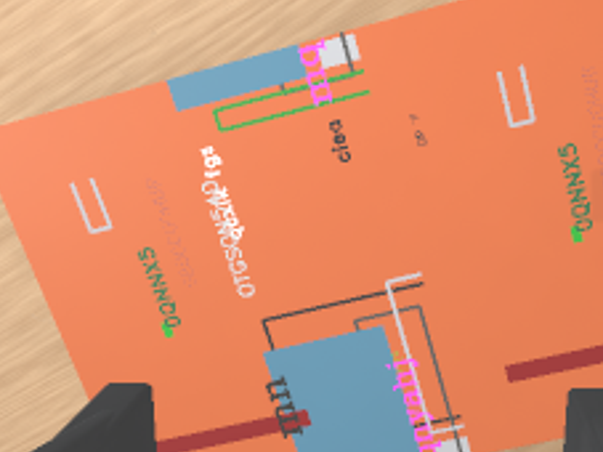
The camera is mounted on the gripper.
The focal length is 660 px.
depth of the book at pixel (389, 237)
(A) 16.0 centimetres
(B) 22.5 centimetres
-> B
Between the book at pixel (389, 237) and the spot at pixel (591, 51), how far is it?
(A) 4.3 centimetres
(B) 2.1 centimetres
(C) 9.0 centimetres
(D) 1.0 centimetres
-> C
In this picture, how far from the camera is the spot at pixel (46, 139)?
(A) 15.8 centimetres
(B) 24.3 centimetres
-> B
